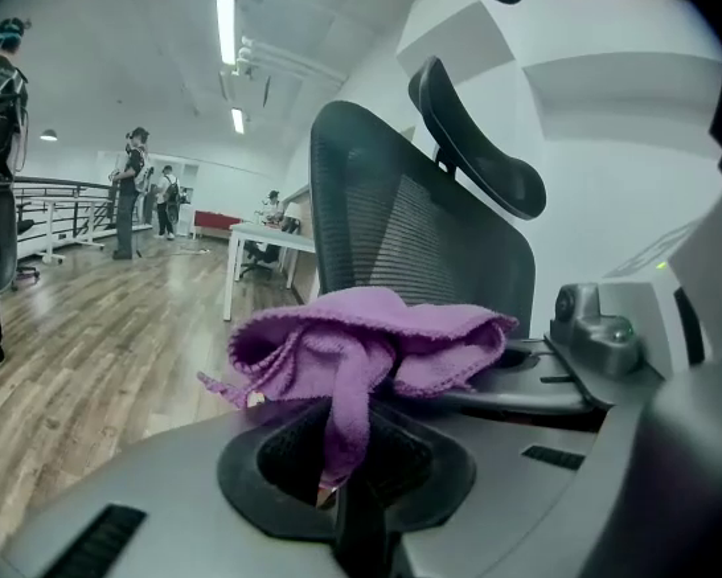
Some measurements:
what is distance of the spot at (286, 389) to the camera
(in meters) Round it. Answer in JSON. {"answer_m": 0.09}
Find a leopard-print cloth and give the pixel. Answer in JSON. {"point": null}
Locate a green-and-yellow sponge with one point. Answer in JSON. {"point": null}
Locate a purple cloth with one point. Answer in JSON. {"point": [359, 345]}
